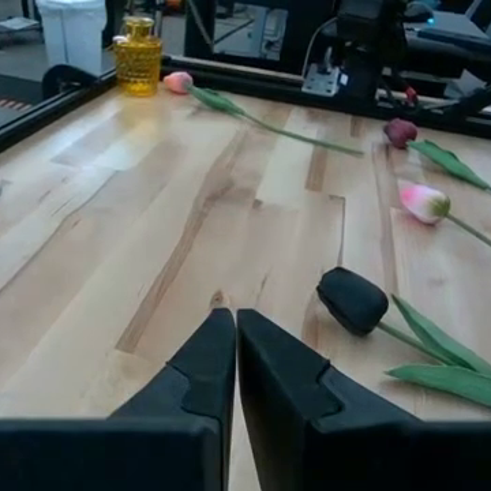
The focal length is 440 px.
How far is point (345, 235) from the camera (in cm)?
39.5
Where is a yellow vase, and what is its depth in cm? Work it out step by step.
Location: (138, 55)
Edge pixels: (115, 56), (161, 56)
Size in the image = 161 - 115 = 46 px
Real size ≈ 6.7 cm
Distance from the camera = focal length × real size / size in the image = 440 × 6.7 / 46 = 64.1 cm
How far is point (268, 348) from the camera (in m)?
0.081
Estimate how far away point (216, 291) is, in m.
0.319
